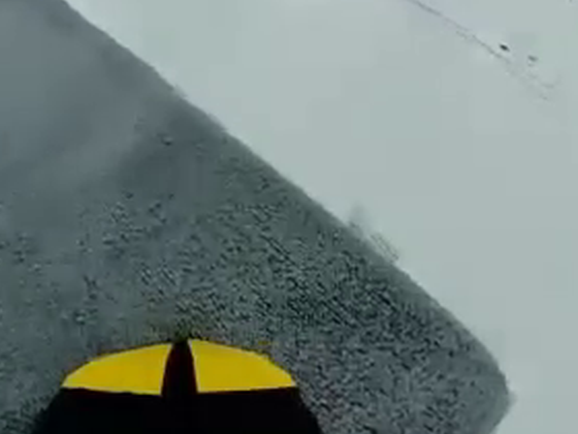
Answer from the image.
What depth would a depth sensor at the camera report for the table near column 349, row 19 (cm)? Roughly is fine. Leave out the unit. 30
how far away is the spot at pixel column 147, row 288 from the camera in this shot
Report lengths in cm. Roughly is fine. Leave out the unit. 13
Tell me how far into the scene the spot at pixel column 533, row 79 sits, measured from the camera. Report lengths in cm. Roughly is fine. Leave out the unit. 32
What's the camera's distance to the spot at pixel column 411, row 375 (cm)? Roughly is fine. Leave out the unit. 13
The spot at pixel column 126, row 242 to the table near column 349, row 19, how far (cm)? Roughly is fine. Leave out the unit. 25
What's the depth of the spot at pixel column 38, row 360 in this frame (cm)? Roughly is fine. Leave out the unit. 10
